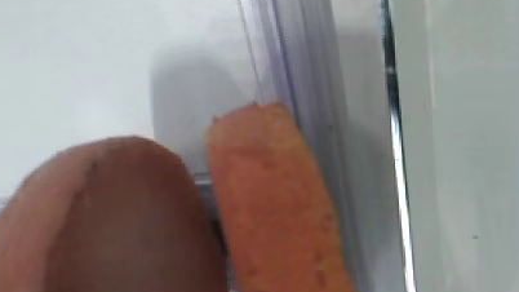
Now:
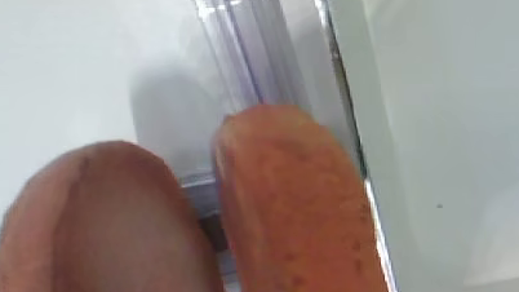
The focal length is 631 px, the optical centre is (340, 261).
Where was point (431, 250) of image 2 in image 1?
[457, 279]
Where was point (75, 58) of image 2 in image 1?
[92, 29]
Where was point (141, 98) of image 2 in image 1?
[161, 81]
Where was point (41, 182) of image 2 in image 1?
[40, 185]
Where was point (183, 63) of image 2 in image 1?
[213, 49]
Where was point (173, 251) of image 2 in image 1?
[180, 261]
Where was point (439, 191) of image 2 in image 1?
[476, 220]
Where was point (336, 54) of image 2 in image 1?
[385, 61]
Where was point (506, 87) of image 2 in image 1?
out of view
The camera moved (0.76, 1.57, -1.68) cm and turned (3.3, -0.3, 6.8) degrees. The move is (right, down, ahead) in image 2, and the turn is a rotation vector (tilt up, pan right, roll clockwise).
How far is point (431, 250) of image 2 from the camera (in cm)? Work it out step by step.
Same point in image 1: (457, 279)
Lens distortion: small
With the camera's turn undone = (457, 279) rotated by (-3.3, 0.3, -6.8) degrees = (464, 301)
Disparity in y = 301 - 250 = 51 px
Pixels from centre = 301 - 261 = 40 px
Depth = (focal length * move down - pixels from centre * move ahead) / disparity = (631 * 1.57 - 40 * (-1.68)) / 51 = (990.67 - (-67.2)) / 51 = 1057.87 / 51 = 20.7 cm
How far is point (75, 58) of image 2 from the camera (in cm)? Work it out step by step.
Same point in image 1: (92, 29)
Lens distortion: small
With the camera's turn undone = (92, 29) rotated by (-3.3, 0.3, -6.8) degrees = (77, 100)
Disparity in y = 100 - 58 = 42 px
Pixels from centre = 100 - 261 = -161 px
Depth = (focal length * move down - pixels from centre * move ahead) / disparity = (631 * 1.57 - (-161) * (-1.68)) / 42 = (990.67 - 270.48) / 42 = 720.19 / 42 = 17.1 cm
